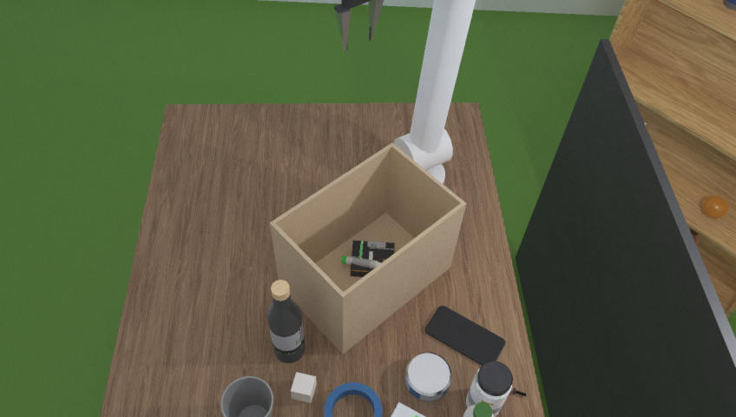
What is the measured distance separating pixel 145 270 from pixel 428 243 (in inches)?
23.45

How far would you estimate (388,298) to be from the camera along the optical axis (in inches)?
47.61

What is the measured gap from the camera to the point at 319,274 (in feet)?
3.543

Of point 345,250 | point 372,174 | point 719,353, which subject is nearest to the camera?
point 719,353

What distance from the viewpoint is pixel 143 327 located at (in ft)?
4.102

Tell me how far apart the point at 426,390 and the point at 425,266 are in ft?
0.764

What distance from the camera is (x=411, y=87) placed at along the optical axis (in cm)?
282.0

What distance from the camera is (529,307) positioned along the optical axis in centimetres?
212.7

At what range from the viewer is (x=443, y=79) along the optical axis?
1187mm

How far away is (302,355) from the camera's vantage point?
4.009ft

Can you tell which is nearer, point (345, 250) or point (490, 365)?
point (490, 365)

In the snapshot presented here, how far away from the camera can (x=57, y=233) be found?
7.533 ft

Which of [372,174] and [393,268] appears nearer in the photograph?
[393,268]

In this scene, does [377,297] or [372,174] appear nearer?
[377,297]

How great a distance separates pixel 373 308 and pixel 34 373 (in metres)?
1.347

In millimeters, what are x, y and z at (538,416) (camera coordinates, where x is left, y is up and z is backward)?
(-311, -379, -1167)

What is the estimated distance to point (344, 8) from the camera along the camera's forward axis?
1.381 metres

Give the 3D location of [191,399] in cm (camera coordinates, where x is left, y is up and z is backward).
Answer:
(32.2, -34.7, -116.7)

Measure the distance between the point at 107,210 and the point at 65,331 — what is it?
48.9cm

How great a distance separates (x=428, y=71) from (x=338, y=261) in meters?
0.436

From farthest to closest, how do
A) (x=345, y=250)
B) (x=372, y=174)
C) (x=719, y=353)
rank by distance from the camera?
(x=345, y=250) → (x=372, y=174) → (x=719, y=353)

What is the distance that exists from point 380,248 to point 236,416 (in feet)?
1.438

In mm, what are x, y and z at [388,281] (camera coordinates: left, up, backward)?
(-37, -132, -1155)
